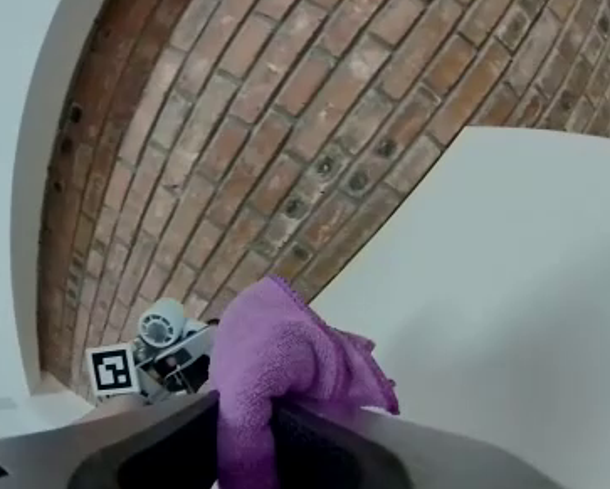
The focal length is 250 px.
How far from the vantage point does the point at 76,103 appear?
1.241 ft

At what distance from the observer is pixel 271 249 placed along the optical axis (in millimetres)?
514

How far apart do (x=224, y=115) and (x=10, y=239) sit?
0.56 m

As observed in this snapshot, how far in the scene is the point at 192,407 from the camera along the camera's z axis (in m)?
0.07

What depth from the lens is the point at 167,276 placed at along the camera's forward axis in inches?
21.11

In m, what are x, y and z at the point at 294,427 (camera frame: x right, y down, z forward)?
(-0.001, 0.065, 0.078)

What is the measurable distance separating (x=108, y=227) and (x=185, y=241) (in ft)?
0.69

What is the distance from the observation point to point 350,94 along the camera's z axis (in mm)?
414

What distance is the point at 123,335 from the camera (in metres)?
0.61

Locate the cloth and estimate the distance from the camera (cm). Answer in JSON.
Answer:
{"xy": [278, 373], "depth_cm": 8.9}

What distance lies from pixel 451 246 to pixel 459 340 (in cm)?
12.8

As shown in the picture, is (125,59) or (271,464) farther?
(125,59)

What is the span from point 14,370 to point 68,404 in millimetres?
327

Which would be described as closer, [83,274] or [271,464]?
[271,464]

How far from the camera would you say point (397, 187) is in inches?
18.52

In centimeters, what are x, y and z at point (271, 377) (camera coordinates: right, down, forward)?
(-1.1, 5.0, 8.7)

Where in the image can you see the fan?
(163,330)

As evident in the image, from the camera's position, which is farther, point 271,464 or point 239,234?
point 239,234

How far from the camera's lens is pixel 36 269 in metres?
0.47
